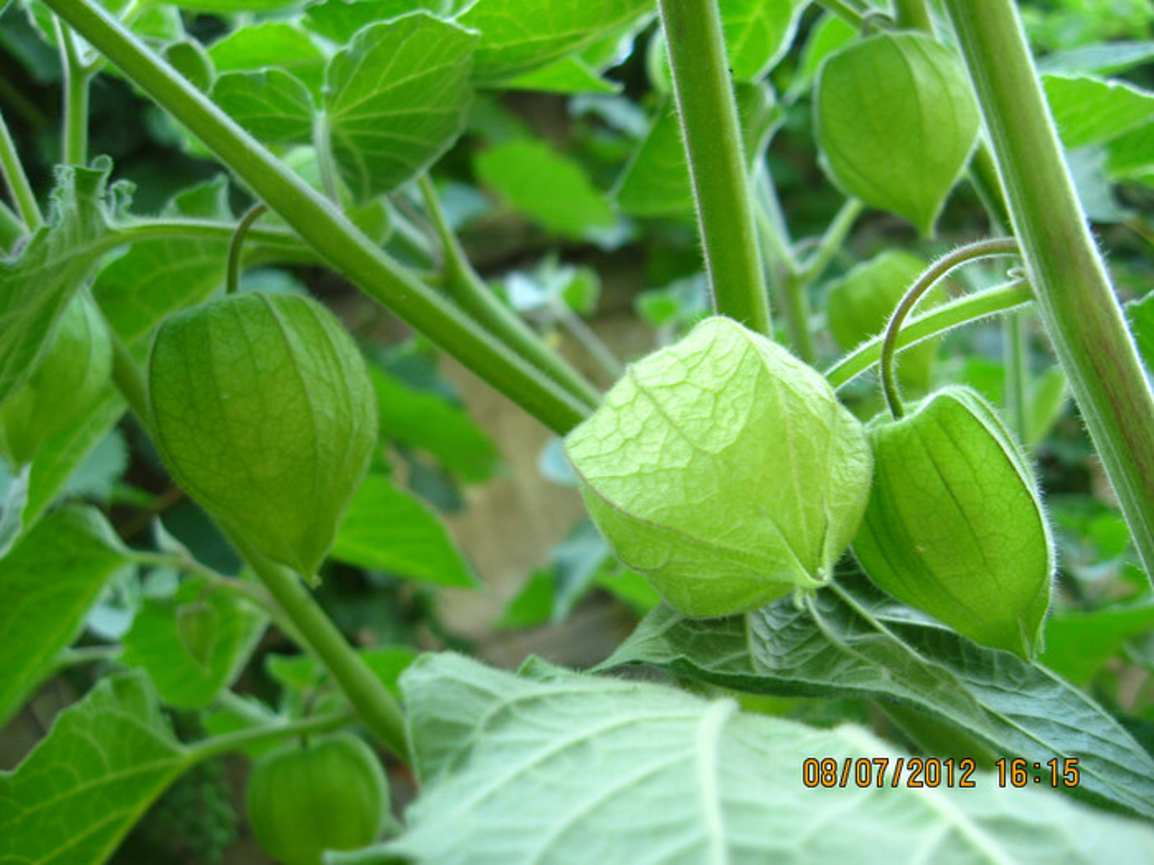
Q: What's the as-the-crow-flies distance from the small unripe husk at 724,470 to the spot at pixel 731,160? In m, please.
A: 0.044 m.
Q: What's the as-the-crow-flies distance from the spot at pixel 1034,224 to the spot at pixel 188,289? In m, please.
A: 0.152 m.
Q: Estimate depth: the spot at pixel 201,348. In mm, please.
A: 241 mm.
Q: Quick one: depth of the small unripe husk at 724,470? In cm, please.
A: 20.7 cm.
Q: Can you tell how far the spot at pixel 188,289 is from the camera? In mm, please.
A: 303 mm.
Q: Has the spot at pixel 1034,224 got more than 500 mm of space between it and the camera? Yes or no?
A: No.
